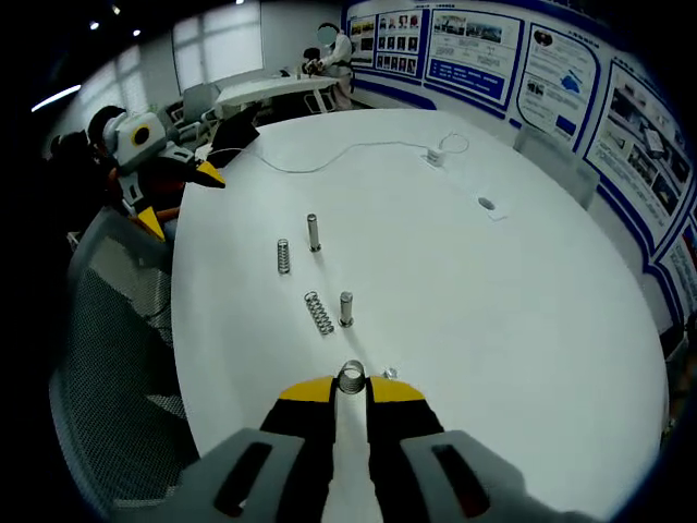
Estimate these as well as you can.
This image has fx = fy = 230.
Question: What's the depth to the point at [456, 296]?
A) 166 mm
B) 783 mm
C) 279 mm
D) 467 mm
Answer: C) 279 mm

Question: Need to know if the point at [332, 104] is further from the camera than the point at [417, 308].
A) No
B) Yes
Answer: B) Yes

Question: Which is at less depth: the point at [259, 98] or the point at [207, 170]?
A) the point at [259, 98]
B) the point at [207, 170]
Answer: B) the point at [207, 170]

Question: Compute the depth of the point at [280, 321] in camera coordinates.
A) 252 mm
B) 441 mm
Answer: A) 252 mm

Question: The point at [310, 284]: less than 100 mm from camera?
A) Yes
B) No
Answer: B) No

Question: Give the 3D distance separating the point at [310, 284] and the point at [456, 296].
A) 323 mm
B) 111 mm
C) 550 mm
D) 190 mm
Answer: D) 190 mm

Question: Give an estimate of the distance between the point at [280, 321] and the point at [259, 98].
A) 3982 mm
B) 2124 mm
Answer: B) 2124 mm

